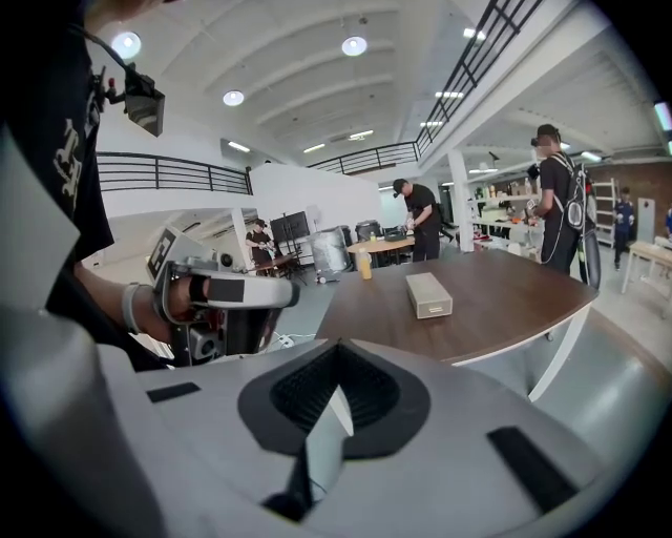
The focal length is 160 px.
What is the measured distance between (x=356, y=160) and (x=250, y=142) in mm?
3687

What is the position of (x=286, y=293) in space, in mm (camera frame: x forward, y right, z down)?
(127, -44, 25)

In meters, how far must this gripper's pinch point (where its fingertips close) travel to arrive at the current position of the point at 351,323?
0.501

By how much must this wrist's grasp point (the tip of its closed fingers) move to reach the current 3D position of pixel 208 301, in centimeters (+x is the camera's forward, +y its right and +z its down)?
(0.8, -10.7, -2.1)

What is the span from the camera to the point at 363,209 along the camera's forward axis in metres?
3.984

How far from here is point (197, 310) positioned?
5.29 inches

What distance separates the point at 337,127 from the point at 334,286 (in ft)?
18.747

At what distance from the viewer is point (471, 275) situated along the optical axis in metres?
0.654

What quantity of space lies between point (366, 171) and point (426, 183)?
218.3cm

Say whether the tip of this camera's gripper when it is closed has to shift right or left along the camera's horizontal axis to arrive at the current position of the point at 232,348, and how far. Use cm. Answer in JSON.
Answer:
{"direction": "left", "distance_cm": 12.3}

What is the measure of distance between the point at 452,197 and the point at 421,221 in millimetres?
4456

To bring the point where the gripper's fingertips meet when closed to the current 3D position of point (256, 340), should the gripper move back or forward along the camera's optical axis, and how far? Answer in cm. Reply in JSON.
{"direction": "forward", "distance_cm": 5.5}

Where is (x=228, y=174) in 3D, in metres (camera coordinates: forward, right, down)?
(3.802, -3.283, -2.664)

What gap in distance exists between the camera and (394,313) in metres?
0.564

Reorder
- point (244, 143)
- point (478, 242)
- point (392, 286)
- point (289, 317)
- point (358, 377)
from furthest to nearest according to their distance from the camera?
point (244, 143)
point (478, 242)
point (289, 317)
point (392, 286)
point (358, 377)

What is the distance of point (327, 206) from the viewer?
13.491 ft

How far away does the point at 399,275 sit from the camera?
89.0cm

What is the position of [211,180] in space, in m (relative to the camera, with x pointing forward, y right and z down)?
(3.158, -3.272, -2.168)

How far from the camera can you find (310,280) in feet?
12.066

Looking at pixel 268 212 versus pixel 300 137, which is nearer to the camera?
pixel 268 212

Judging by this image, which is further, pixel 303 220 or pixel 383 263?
pixel 303 220

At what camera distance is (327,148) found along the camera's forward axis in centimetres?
536.5

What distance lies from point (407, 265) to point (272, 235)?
14.110ft

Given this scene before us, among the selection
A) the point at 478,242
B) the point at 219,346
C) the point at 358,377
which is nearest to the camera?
the point at 358,377

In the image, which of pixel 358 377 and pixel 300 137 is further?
pixel 300 137

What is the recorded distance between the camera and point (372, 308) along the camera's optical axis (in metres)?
0.638

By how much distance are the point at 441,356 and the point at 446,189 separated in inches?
256.07
